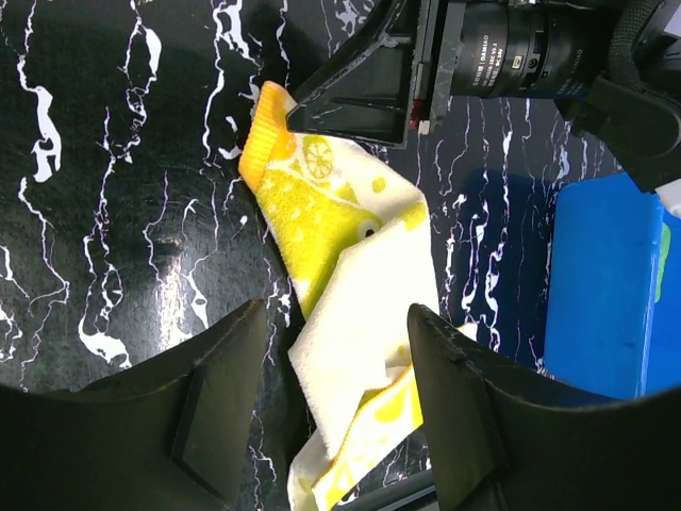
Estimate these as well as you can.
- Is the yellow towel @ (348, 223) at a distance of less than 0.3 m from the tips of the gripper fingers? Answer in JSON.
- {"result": true}
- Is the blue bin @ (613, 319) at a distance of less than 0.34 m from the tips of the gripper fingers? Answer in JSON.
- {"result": false}
